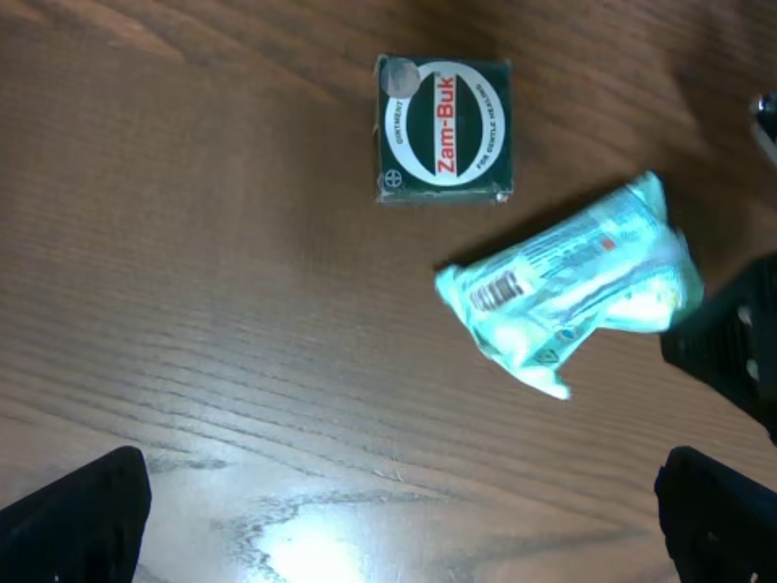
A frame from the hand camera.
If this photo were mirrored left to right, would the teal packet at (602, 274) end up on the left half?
yes
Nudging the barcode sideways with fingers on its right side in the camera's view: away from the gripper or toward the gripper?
toward the gripper
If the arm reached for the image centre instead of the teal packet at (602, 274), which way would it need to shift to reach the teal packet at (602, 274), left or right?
right
